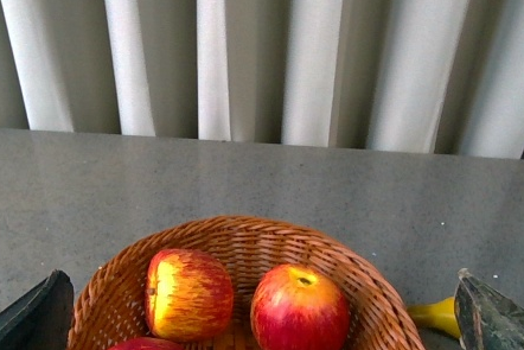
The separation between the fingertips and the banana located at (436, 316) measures 349 millimeters.
